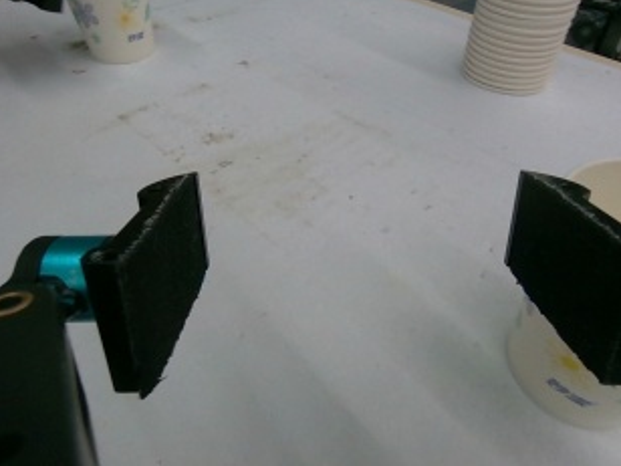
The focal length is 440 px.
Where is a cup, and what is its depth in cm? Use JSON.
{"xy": [109, 5], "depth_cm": 34.2}
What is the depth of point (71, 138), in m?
0.29
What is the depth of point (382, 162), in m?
0.28
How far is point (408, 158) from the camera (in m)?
0.28
